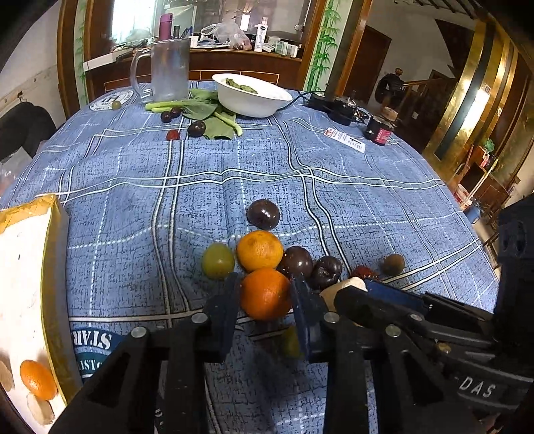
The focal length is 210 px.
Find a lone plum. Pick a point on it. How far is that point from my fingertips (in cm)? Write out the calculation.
Where the fingertips would meet: at (265, 278), depth ≈ 13.1 cm
Lone plum: at (263, 213), depth ≈ 17.3 cm
Ahead = object depth − fingertip depth = 17.3 − 13.1 = 4.2 cm
Right of the fingertips ≈ -0.2 cm
Down from the fingertips ≈ -4.4 cm
Distance = √(ahead² + right² + down²) = √(4.2² + (-0.2)² + (-4.4)²) = 6.1 cm
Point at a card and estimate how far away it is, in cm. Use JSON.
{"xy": [345, 140], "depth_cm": 35.5}
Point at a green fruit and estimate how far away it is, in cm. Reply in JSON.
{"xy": [218, 260], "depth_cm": 13.7}
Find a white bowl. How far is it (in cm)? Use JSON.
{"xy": [252, 96], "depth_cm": 27.5}
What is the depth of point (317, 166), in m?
0.26
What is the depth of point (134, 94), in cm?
35.7
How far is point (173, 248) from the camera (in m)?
0.15
